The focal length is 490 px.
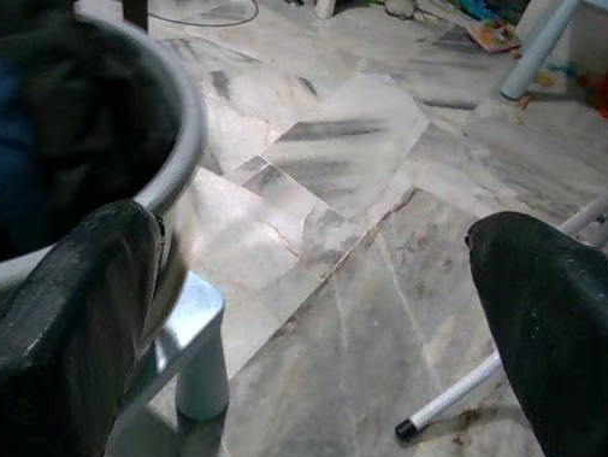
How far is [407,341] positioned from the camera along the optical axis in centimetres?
94.4

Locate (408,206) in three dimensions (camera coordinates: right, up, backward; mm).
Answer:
(254, 53, -1209)

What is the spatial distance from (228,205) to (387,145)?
0.524 m

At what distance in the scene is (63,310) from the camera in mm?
61

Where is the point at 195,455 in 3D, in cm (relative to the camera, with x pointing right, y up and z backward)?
(-16.2, -33.7, -72.9)

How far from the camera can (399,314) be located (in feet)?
3.225

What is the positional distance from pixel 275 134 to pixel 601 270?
124.7 centimetres

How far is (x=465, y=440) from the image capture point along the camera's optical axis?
2.748 feet

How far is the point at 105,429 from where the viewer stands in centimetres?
7.5

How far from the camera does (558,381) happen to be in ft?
0.244

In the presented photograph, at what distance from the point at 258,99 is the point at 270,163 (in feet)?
0.900

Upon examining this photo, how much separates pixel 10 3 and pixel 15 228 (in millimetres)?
155

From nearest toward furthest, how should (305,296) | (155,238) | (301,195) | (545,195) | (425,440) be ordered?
1. (155,238)
2. (425,440)
3. (305,296)
4. (301,195)
5. (545,195)

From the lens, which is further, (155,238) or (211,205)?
(211,205)

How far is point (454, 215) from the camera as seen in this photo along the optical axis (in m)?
1.221

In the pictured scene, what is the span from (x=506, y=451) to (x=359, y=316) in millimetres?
327

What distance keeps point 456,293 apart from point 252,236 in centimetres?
44.7

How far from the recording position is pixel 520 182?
4.508 feet

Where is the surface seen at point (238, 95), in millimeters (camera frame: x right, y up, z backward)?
(-184, 373, -1367)

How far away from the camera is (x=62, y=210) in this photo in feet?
0.901

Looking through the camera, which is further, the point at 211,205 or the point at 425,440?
the point at 211,205

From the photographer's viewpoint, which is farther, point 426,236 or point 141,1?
point 426,236

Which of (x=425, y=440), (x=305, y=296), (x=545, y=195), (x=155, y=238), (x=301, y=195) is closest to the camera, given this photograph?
(x=155, y=238)
